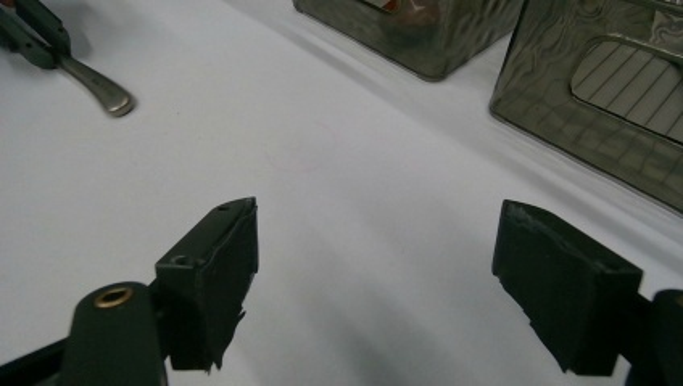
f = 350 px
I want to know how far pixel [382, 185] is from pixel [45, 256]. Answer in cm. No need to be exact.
16
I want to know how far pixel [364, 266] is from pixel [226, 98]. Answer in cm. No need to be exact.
14
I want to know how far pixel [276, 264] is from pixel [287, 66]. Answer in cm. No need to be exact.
15
